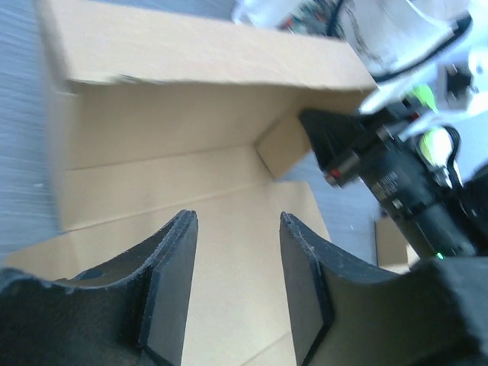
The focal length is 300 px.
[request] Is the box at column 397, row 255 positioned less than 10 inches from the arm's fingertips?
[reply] no
